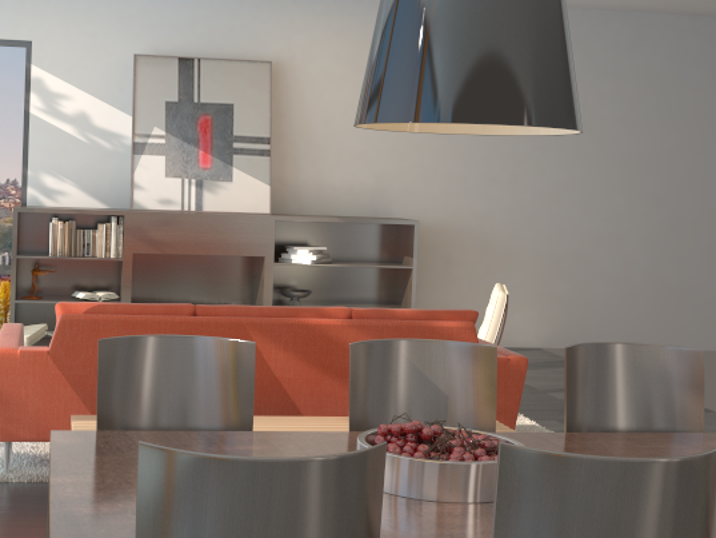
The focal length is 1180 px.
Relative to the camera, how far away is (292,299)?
33.1ft

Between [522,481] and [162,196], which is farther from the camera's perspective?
[162,196]

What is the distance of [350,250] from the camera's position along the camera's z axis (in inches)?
415

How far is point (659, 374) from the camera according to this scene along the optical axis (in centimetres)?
400

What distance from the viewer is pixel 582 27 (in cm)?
1109

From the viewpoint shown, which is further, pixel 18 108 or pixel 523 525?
pixel 18 108

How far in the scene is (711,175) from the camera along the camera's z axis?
37.8 ft

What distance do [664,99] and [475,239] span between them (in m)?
2.25

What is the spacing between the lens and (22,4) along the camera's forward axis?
9.79 m

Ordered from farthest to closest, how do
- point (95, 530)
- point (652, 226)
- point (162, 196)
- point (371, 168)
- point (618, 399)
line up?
point (652, 226) > point (371, 168) > point (162, 196) > point (618, 399) > point (95, 530)

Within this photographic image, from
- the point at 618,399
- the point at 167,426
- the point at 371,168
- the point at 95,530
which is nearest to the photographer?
the point at 95,530

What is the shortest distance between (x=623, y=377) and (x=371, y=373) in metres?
0.86

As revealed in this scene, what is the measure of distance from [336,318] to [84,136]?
197 inches

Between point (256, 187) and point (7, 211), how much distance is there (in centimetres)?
217

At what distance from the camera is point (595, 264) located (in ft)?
37.1

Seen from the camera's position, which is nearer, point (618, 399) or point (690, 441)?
point (690, 441)

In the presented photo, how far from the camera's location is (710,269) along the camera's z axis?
38.1 feet

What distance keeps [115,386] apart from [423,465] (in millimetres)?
1100

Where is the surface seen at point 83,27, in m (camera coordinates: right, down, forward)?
(-2.36, -2.08, 9.94)

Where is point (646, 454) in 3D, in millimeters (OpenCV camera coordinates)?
(819, 528, 3524)

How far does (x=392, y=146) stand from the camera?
10.7m

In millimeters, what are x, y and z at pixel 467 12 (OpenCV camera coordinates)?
(252, -594, 2755)

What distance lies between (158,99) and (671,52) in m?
4.86
